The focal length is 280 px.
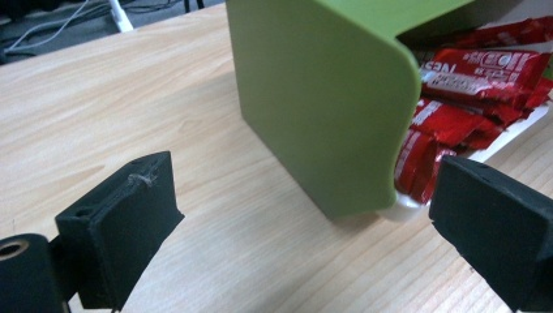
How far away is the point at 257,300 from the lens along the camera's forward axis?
0.526 ft

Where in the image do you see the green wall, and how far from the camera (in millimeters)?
[312, 98], 141 millimeters

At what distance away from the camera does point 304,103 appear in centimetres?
14.9

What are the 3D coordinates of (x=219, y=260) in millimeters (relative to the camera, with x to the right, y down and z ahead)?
(-34, 65, 174)

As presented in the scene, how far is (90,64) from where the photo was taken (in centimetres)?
30.0

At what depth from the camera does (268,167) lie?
0.217 m

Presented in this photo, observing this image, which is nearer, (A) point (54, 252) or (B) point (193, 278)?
(A) point (54, 252)

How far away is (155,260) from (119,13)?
169.9cm

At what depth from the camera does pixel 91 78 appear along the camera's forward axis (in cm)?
28.6

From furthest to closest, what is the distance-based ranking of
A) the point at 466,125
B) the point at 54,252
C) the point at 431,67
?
the point at 431,67 → the point at 466,125 → the point at 54,252

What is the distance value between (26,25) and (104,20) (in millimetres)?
404

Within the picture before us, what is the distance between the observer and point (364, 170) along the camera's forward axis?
129 mm

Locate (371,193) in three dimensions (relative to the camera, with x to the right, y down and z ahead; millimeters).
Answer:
(45, 18, 133)

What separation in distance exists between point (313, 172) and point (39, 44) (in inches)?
73.11

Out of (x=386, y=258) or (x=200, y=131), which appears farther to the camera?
(x=200, y=131)

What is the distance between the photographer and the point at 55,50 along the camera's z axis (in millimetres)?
1410

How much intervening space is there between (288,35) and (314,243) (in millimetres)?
123

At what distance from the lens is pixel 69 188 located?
206 mm
